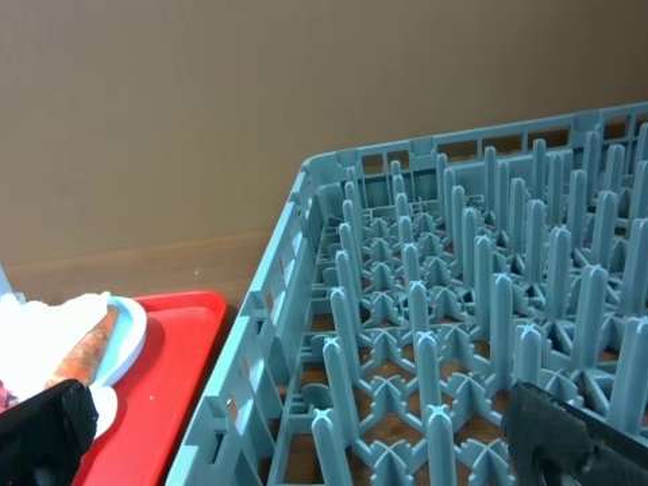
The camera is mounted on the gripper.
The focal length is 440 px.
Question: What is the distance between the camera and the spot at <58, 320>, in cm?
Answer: 43

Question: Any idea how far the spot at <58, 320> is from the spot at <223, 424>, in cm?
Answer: 31

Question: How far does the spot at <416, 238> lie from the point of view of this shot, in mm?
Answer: 512

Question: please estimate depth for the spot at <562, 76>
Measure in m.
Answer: 0.54

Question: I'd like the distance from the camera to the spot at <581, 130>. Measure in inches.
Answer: 21

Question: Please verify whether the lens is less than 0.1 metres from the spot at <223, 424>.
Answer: No.

